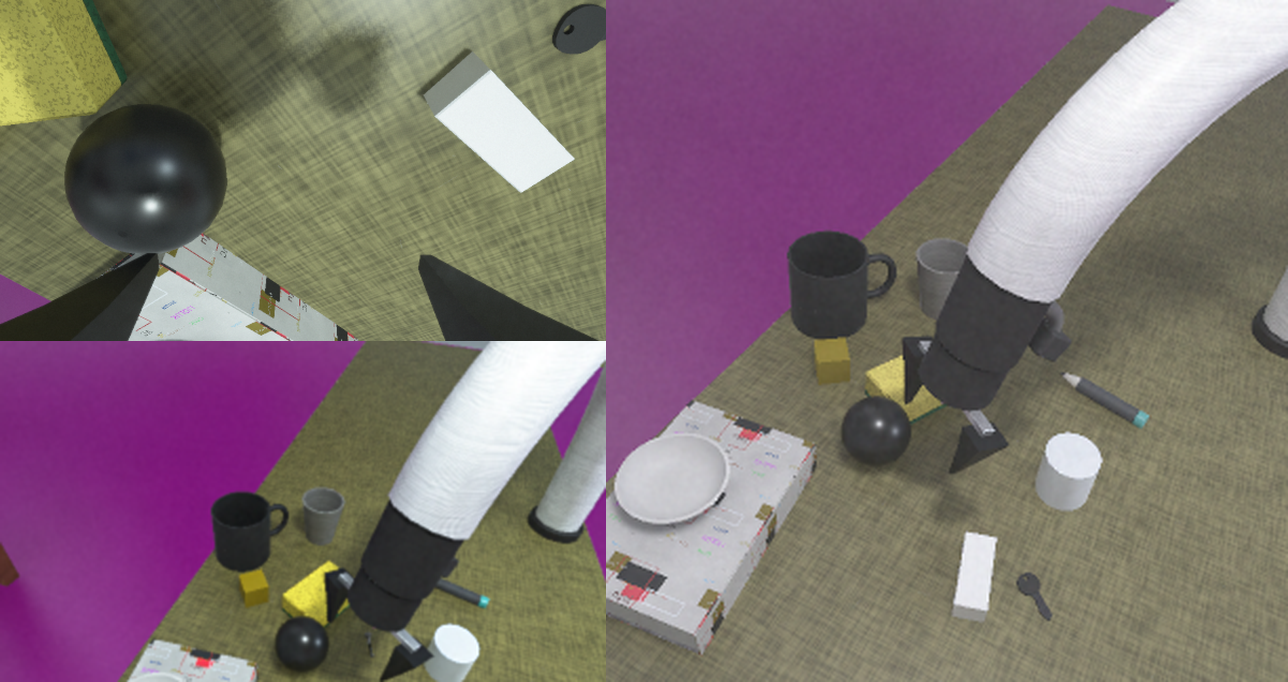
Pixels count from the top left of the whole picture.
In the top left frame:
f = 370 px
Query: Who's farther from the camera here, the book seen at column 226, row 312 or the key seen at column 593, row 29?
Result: the book
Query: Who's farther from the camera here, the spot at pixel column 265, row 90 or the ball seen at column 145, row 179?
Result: the spot at pixel column 265, row 90
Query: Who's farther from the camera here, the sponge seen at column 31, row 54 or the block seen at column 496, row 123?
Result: the block
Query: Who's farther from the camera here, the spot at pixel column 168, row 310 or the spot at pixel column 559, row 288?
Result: the spot at pixel column 559, row 288
